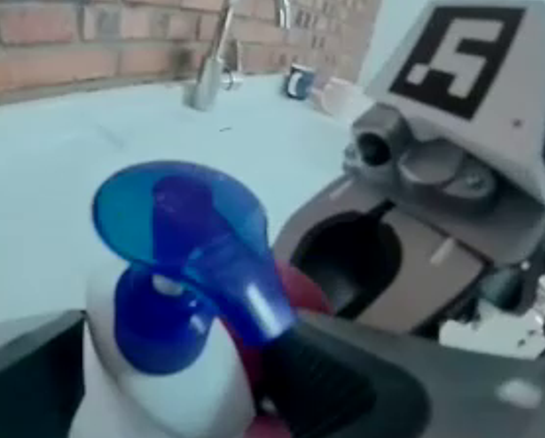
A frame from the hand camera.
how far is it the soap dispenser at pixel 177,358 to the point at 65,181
~29.3cm
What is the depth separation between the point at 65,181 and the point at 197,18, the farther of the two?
~19.9cm
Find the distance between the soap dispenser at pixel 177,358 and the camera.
~7.9cm
